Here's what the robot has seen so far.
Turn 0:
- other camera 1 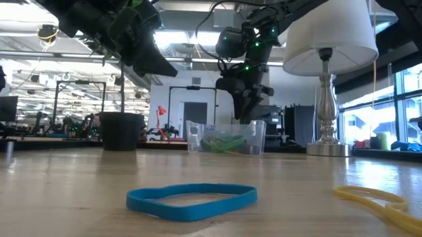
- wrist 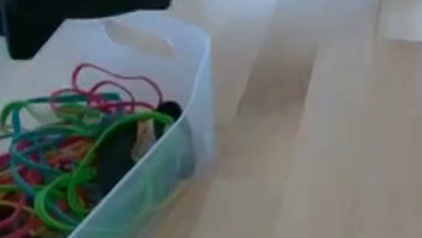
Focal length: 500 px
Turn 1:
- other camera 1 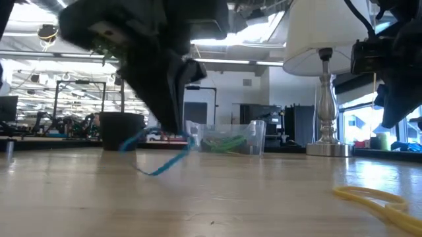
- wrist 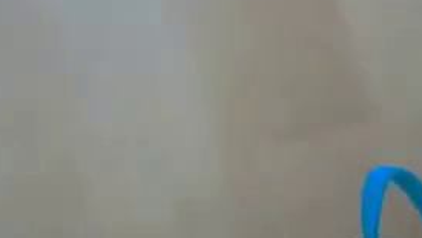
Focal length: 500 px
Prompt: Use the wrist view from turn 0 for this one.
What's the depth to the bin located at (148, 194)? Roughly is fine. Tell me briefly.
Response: I'd say 11 inches.

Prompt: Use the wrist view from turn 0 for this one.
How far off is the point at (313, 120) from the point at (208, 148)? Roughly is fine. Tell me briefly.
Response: 3 inches

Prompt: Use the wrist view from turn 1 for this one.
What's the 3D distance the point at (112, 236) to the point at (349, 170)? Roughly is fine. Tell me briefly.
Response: Estimated: 3 inches.

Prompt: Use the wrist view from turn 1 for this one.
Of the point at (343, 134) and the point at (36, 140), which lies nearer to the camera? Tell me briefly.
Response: Closer: the point at (343, 134)

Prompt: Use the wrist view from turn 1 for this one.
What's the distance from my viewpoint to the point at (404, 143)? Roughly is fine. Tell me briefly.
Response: The point at (404, 143) sits about 5 inches away.

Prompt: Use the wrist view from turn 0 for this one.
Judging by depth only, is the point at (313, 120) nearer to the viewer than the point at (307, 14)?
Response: yes

